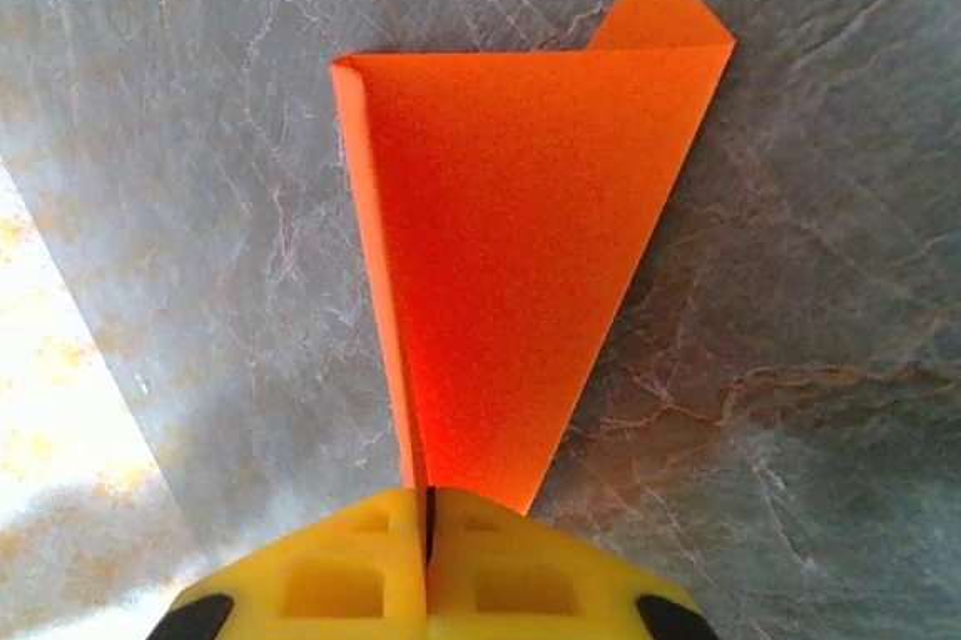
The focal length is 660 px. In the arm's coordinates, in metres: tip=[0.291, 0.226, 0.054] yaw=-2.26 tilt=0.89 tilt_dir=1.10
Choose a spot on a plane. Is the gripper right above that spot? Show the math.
Plane: at (518, 233)
Going straight down, the gripper lands at: (603, 398)
Offset right in the image ≈ -0.014 m
Offset up in the image ≈ 0.031 m
Image right, in the arm's axes = (cos(yaw), sin(yaw)) = (cos(-2.26), sin(-2.26)) = (-0.636, -0.772)
Image up, in the arm's axes = (-sin(yaw), cos(yaw)) = (0.772, -0.636)
Move = offset right · image right + offset up · image up = -0.014 · (-0.636, -0.772) + 0.031 · (0.772, -0.636) = (0.033, -0.009) m
Goal = tip + move = (0.291, 0.226) + (0.033, -0.009) = (0.324, 0.217) m
Length of the move = √(0.033² + (-0.009)²) = 0.034 m
Lined up (within 0.02 m)? 0.034 ≥ 0.02, so no
